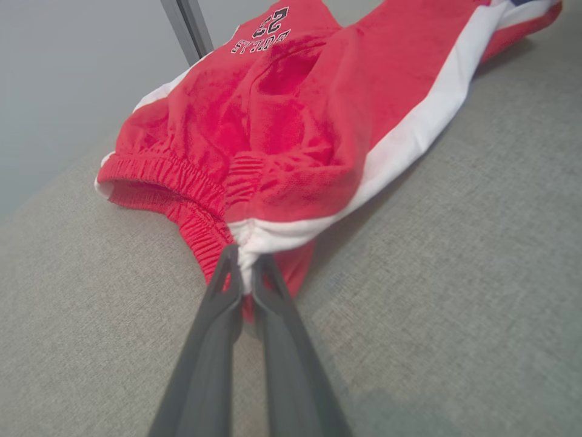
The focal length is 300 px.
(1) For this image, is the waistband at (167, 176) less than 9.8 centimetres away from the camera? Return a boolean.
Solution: false
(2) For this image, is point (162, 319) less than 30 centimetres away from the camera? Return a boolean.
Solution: true
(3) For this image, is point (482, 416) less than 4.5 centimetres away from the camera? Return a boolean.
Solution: false
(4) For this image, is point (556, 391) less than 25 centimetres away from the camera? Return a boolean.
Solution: true
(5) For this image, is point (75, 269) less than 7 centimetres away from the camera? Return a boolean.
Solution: false
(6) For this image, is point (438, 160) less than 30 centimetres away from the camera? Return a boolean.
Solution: true
